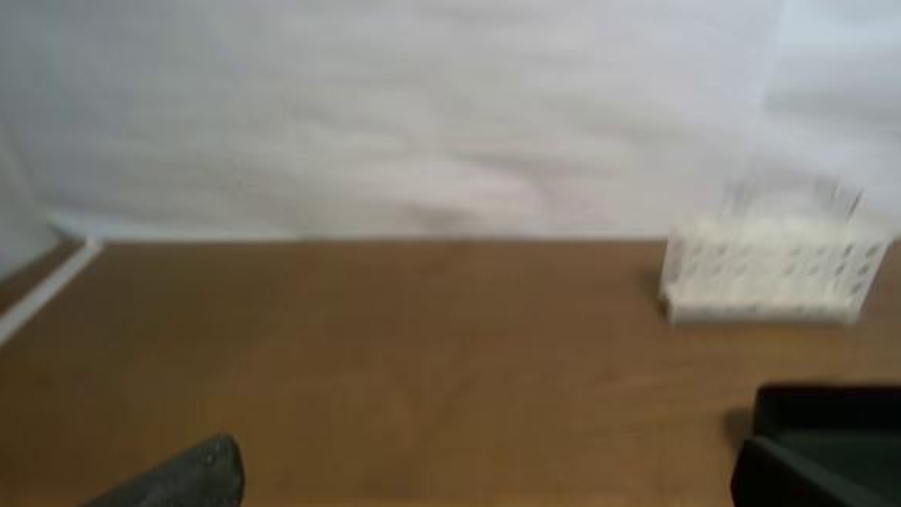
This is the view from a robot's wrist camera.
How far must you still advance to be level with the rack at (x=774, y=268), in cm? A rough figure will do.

36 centimeters more.

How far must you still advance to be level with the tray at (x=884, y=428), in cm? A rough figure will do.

22 centimeters more.

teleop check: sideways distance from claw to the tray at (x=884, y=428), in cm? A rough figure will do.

Around 27 centimeters right.

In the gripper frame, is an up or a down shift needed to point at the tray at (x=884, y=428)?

Move the gripper down.

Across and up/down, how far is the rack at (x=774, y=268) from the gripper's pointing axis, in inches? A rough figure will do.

It's 9 inches right and 5 inches down in the gripper's frame.

